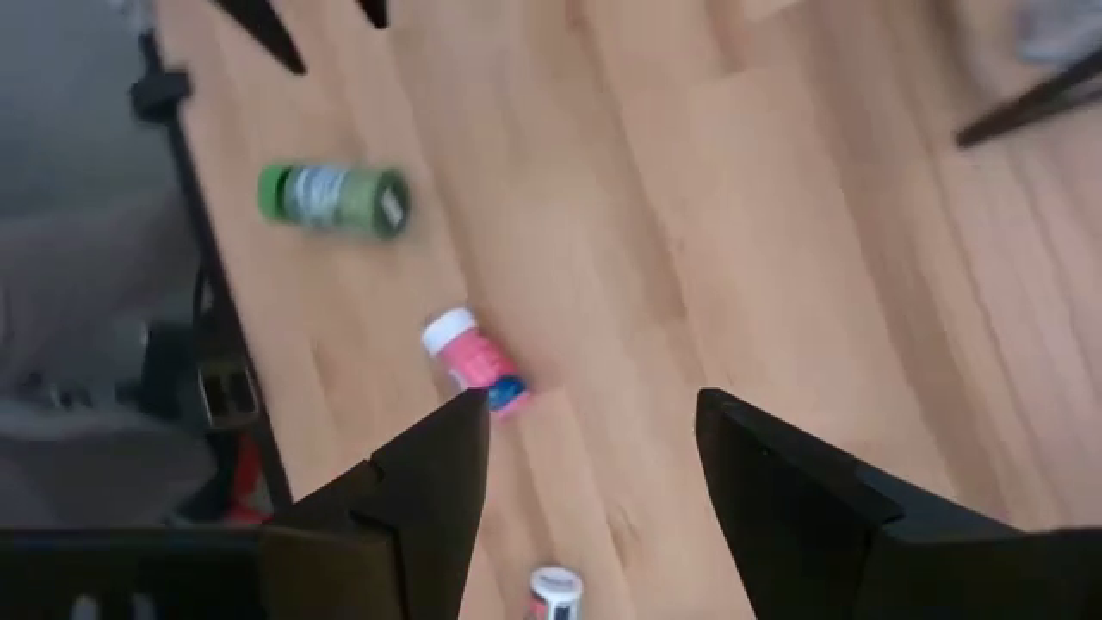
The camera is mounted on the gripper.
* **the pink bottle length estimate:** 8.0 centimetres
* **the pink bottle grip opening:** 3.6 centimetres
